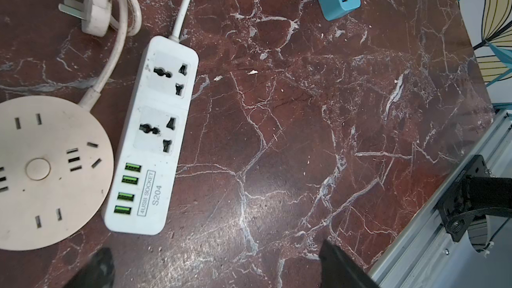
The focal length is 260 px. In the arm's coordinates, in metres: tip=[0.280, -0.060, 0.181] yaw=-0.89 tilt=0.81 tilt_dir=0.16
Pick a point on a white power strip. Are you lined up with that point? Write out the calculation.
White power strip: pixel (136, 209)
Going straight down, the gripper lands at: (140, 208)
Gap right in the picture ≈ -0.003 m
Gap up in the picture ≈ 0.000 m
Picture right, in the arm's axes = (cos(yaw), sin(yaw)) = (cos(-0.89), sin(-0.89)) = (0.629, -0.777)
Picture up, in the arm's axes = (-sin(yaw), cos(yaw)) = (0.777, 0.629)
Move = gap right × picture right + gap up × picture up = -0.003 × (0.629, -0.777) + 0.000 × (0.777, 0.629) = (-0.002, 0.002) m
New position = tip + move = (0.280, -0.060) + (-0.002, 0.002) = (0.278, -0.058) m
Length of the move = √((-0.002)² + 0.002²) = 0.003 m
Lined up (within 0.02 m)? 0.003 < 0.02, so yes
